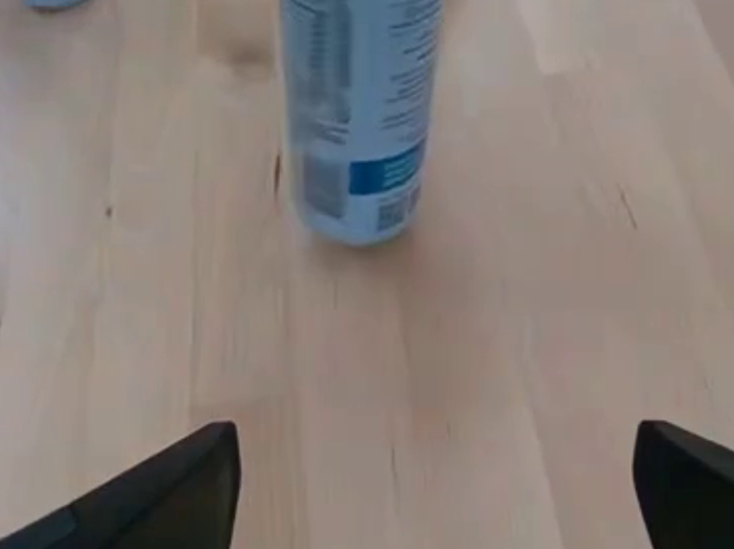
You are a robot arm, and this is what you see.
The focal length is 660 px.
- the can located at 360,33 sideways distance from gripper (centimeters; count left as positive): +1.5
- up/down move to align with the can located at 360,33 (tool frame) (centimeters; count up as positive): +7.7
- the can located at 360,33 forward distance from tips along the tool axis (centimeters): 13.1
